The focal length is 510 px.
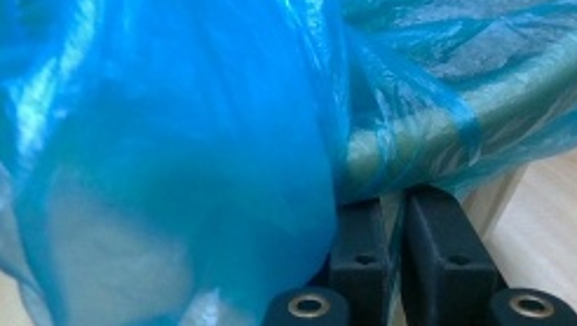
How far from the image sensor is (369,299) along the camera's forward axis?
7.4 cm

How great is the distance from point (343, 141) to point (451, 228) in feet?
0.09

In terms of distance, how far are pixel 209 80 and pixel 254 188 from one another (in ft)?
0.07

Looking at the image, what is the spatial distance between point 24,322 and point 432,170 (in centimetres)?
28.3

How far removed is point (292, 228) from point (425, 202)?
0.085 ft

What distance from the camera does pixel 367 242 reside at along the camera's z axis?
82mm

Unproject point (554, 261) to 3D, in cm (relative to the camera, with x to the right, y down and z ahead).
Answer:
(14.5, 5.3, 26.0)

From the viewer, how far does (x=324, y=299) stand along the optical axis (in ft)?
0.23

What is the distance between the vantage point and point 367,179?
9.8 cm

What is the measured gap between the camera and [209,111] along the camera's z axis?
91 millimetres

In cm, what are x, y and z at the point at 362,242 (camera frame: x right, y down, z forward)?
(1.2, 1.3, 8.2)

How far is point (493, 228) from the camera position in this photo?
0.27 metres

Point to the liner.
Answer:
[134, 146]

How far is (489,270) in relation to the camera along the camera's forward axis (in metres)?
0.07

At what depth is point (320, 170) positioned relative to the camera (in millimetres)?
92
